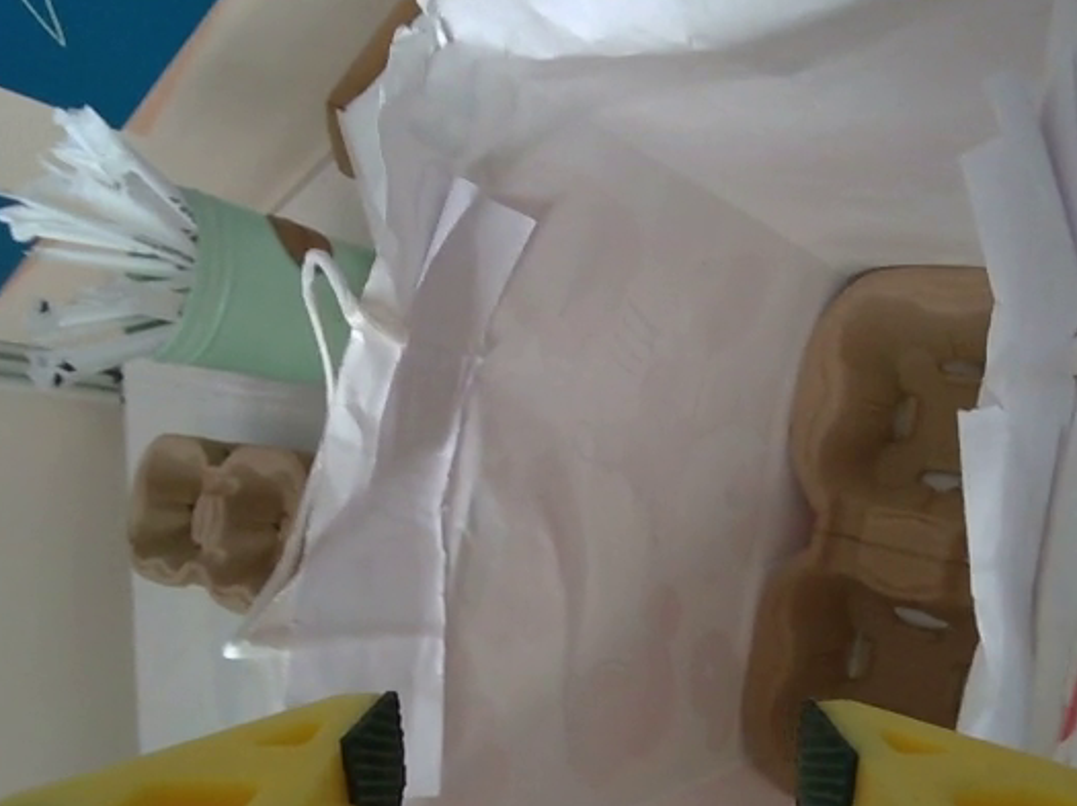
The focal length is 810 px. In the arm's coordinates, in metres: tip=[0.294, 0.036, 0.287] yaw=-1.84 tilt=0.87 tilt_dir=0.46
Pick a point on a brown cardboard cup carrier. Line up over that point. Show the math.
Brown cardboard cup carrier: pixel (881, 530)
Spot straight below the gripper: (1039, 614)
Error right in the picture ≈ -0.054 m
Error up in the picture ≈ 0.033 m
Picture right, in the arm's axes = (cos(yaw), sin(yaw)) = (cos(-1.84), sin(-1.84)) = (-0.266, -0.964)
Picture up, in the arm's axes = (-sin(yaw), cos(yaw)) = (0.964, -0.266)
Move = error right * picture right + error up * picture up = -0.054 * (-0.266, -0.964) + 0.033 * (0.964, -0.266) = (0.046, 0.043) m
New position = tip + move = (0.294, 0.036) + (0.046, 0.043) = (0.340, 0.079) m
Distance to move = sqrt(0.046^2 + 0.043^2) = 0.063 m
Lined up before the move (within 0.02 m)? 0.063 >= 0.02, so no
